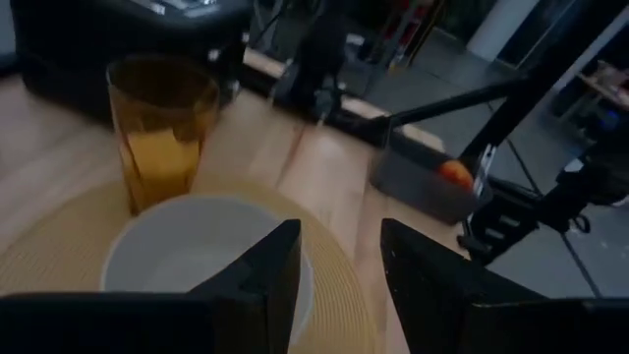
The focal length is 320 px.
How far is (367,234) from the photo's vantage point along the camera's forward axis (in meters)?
0.465

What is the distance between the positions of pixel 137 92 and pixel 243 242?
177 millimetres

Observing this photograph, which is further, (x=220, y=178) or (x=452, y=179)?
(x=452, y=179)

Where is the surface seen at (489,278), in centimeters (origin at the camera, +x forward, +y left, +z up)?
(6.5, -3.6, -2.0)

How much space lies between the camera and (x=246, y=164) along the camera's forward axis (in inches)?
18.72

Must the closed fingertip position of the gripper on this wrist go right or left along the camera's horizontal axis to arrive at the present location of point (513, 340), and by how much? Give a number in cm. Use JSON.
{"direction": "right", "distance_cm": 1.9}

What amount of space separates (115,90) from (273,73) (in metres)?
0.494

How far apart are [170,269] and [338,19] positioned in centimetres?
47.5

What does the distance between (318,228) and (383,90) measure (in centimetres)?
306.8

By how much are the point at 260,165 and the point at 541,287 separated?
2.272m

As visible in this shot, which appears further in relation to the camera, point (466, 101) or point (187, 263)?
point (466, 101)

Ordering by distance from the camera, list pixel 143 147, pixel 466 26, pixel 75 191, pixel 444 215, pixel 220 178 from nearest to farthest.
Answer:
pixel 143 147 → pixel 75 191 → pixel 220 178 → pixel 444 215 → pixel 466 26

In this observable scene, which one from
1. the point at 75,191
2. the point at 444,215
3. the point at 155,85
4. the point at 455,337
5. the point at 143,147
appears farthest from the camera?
the point at 444,215

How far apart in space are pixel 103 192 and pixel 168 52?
0.562 feet

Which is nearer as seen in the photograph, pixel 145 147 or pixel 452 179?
pixel 145 147

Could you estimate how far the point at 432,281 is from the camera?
0.069 m

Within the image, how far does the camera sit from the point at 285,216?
16.70 inches

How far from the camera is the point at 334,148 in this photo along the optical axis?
0.596m

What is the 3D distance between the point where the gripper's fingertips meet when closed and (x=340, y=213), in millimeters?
368

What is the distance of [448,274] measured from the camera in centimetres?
6.7

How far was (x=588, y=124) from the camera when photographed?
4.753 m

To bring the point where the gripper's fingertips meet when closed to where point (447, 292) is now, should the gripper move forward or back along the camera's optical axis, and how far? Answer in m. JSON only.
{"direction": "back", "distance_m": 0.046}

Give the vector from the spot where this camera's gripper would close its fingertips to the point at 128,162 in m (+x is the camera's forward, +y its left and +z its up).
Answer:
(0.170, 0.177, 0.034)

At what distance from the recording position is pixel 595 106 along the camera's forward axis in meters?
4.709

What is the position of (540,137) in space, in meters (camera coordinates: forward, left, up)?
(4.294, -3.046, 0.580)

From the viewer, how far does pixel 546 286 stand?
6.732ft

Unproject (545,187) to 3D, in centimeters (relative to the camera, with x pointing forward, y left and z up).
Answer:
(313.4, -228.2, -7.6)
